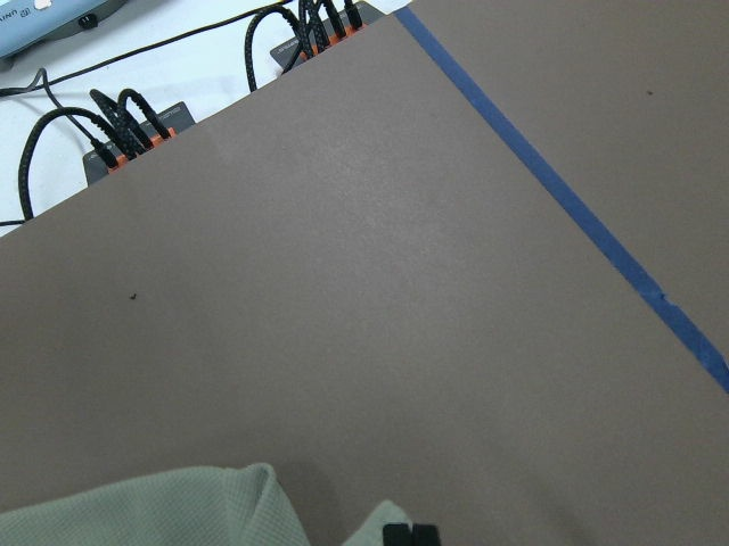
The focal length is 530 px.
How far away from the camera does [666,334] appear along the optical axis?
238 mm

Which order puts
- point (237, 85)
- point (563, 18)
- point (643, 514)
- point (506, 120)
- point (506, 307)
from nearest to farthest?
point (643, 514), point (506, 307), point (506, 120), point (563, 18), point (237, 85)

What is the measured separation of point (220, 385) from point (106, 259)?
0.100 m

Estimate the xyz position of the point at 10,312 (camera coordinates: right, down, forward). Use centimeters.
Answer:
(-19.0, 2.2, 28.2)

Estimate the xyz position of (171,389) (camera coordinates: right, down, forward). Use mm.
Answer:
(-94, 57, 256)

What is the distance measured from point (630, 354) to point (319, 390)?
0.142 meters

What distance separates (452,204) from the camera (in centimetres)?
27.5

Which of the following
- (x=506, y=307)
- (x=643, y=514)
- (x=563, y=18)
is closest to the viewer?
(x=643, y=514)

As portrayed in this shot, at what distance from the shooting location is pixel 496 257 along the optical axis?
26.1 cm

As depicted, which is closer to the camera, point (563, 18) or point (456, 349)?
point (456, 349)

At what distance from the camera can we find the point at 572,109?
28.7 centimetres

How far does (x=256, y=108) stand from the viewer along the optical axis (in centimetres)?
31.3

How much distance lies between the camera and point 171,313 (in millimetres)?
271

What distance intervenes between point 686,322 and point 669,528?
0.088m

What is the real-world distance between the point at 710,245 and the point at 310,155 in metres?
0.208

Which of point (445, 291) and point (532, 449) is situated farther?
point (445, 291)

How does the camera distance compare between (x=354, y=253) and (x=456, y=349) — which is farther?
(x=354, y=253)

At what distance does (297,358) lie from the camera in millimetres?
254

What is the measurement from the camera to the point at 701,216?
0.256 m

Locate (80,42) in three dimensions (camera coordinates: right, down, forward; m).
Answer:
(-0.270, -0.217, 0.496)

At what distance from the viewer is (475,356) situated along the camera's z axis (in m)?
0.244

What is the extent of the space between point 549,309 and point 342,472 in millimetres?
121

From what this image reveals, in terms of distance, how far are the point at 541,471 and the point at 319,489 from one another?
0.314ft
